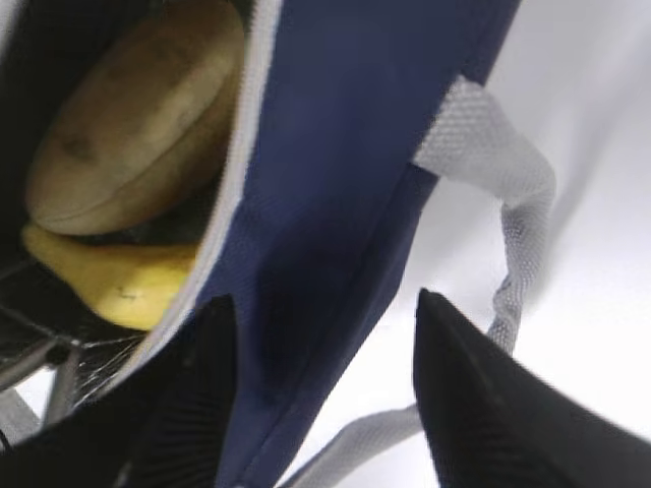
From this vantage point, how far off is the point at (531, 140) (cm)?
Roughly 25.2 cm
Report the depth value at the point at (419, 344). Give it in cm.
Roughly 11.3 cm
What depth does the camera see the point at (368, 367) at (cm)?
Roughly 29.3 cm
